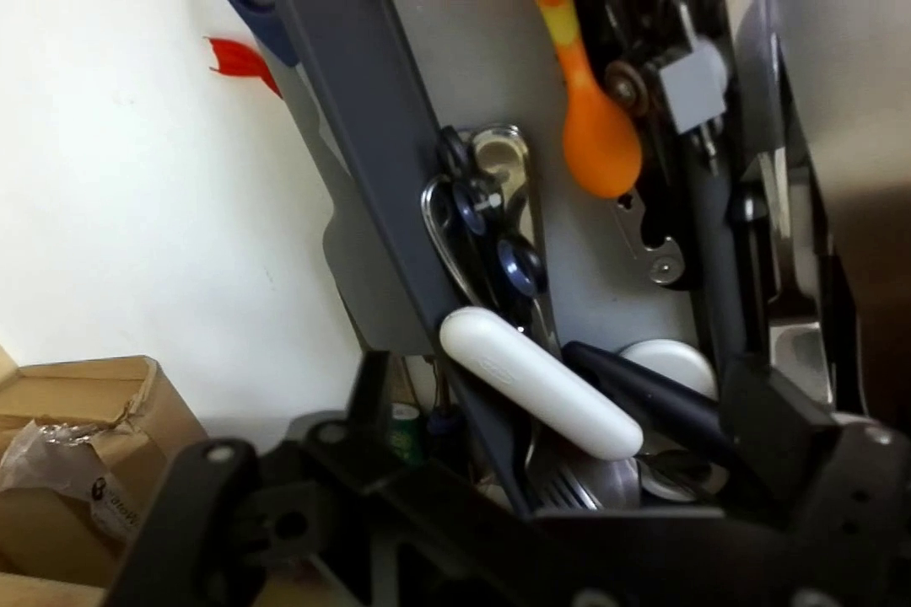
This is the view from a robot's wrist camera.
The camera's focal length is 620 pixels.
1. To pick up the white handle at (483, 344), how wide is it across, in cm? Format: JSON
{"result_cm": 2.5}
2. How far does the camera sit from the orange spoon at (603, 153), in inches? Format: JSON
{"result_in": 8.1}
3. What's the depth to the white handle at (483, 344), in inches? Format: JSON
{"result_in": 9.9}
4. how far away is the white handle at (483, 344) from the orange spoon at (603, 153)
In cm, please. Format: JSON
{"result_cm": 8.8}
